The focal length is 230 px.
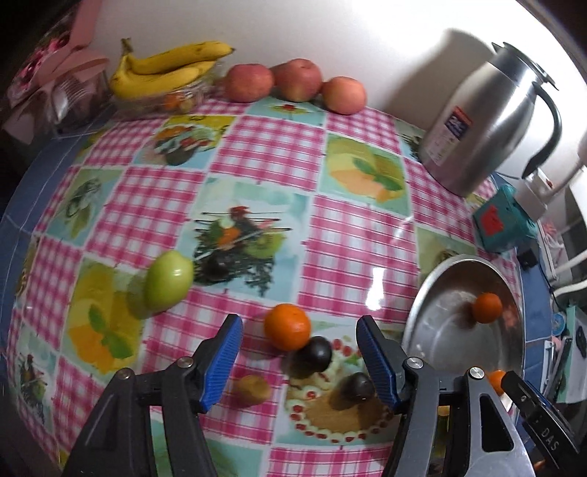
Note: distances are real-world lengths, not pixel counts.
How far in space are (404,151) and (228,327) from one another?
0.351 m

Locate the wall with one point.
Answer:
(367, 33)

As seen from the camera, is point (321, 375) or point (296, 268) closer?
point (321, 375)

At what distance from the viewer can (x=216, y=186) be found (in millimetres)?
222

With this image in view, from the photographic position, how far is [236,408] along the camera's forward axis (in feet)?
0.490

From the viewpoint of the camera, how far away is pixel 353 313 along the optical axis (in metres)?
0.194

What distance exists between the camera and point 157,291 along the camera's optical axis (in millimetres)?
146

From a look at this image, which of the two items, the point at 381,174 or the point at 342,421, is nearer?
the point at 342,421

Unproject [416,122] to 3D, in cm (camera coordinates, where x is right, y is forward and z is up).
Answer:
(23.8, 34.1, 27.1)

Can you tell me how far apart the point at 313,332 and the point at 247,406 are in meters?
0.085

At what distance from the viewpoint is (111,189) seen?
0.204m

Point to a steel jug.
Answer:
[488, 121]

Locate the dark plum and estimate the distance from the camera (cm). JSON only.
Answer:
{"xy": [316, 354], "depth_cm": 15.7}

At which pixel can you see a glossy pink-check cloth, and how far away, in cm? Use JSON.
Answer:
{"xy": [264, 146], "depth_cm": 25.2}

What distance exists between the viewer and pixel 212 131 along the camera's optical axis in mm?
254

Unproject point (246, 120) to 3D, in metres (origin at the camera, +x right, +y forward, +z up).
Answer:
(-0.072, 0.271, 0.195)

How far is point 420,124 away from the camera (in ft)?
1.129

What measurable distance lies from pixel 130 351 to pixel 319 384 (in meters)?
0.172

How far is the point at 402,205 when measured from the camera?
0.821 feet

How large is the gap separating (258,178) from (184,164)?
3.75 inches

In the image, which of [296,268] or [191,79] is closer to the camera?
[296,268]
